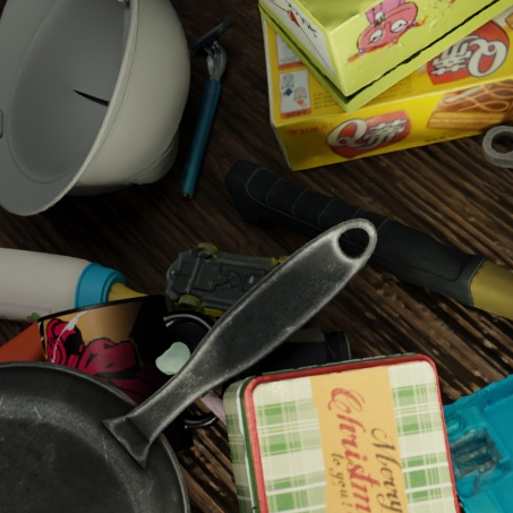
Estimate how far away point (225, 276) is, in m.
0.696
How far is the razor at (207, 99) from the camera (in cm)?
78.3
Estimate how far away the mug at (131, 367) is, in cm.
65.6
